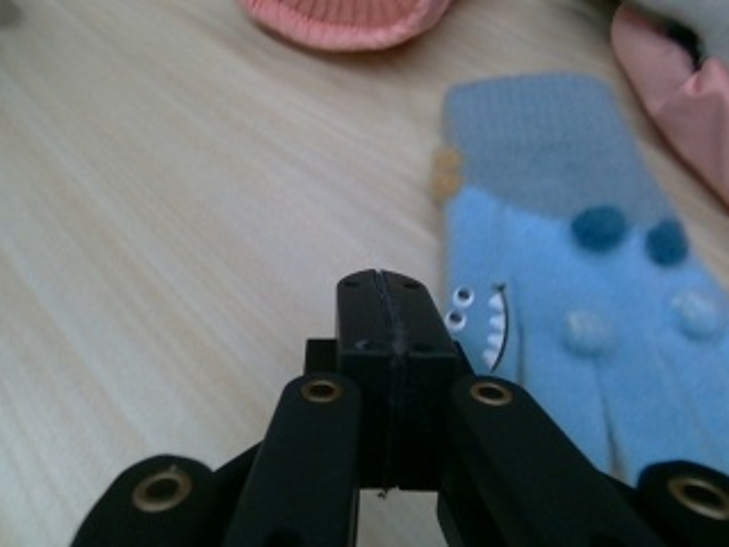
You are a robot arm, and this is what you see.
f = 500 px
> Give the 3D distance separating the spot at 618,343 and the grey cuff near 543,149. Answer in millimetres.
62
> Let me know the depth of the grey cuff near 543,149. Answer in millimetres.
157
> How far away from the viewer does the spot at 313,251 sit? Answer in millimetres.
154
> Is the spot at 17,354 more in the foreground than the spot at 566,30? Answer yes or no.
Yes.
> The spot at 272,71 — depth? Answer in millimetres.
194
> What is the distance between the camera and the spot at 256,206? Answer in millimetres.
162
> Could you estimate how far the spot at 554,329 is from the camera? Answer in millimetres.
136
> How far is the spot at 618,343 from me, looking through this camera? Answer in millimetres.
134
